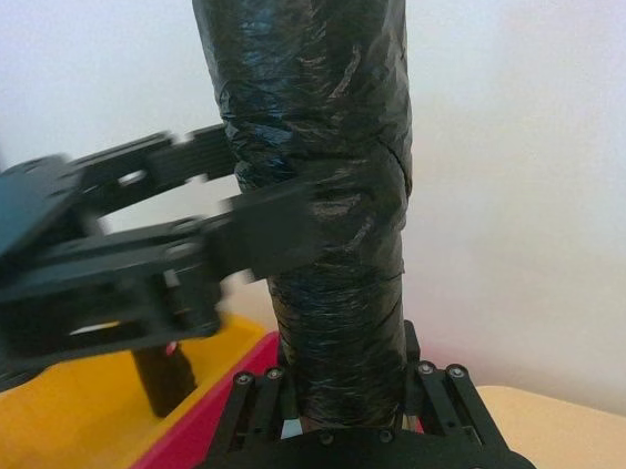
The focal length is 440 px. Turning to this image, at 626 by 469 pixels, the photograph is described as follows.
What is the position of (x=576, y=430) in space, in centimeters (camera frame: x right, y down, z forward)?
(19.6, 14.7, 31.3)

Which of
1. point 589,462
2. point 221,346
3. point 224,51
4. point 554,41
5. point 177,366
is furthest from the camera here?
point 221,346

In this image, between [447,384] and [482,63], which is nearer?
[447,384]

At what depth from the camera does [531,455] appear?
1.090 ft

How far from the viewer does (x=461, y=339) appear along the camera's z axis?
407mm

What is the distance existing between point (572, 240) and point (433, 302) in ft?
0.449

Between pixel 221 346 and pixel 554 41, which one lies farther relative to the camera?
pixel 221 346

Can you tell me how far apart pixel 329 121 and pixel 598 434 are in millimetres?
340

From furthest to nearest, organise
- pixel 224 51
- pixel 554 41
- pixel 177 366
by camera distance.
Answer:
pixel 177 366, pixel 554 41, pixel 224 51

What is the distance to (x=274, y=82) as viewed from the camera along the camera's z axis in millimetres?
93

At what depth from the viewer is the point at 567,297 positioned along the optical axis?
33.1 centimetres

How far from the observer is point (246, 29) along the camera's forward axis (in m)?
0.089

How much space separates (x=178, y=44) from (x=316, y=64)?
16.11 inches

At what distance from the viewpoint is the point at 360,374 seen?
0.458ft

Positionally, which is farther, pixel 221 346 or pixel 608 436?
pixel 221 346

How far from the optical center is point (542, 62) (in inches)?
10.88

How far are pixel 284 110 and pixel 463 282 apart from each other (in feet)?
1.067

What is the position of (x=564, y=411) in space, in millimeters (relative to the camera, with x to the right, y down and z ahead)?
(188, 133, 316)

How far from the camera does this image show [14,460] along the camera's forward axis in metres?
0.400

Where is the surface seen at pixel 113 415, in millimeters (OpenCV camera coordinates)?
(-199, 181, 437)

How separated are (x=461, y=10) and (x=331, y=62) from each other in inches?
9.90

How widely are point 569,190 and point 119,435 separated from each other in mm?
448

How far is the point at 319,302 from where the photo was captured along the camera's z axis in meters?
0.128
